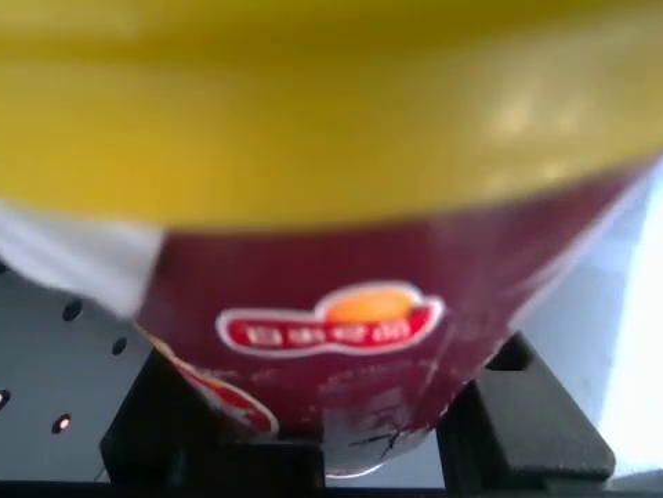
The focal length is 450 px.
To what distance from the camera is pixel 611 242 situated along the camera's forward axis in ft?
0.842

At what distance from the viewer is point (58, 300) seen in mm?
92

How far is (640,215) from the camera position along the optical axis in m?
0.268

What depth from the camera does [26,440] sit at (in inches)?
3.87

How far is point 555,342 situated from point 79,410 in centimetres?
20.3

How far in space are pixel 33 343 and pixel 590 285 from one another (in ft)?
0.807

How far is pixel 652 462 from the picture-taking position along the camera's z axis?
0.193 metres

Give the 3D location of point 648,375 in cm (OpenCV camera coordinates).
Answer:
(14.2, 5.7, 21.4)

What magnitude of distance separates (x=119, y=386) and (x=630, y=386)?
21.4 centimetres

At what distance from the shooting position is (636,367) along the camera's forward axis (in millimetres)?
216

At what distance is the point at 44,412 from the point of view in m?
0.100

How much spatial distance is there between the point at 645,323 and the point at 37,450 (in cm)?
25.6

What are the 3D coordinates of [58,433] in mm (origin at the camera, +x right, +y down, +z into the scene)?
(-69, 47, 107)

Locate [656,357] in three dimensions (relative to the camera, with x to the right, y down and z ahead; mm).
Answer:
(149, 50, 219)

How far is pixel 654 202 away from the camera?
0.273 meters

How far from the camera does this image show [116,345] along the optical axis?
118 mm

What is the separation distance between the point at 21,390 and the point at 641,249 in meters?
0.285
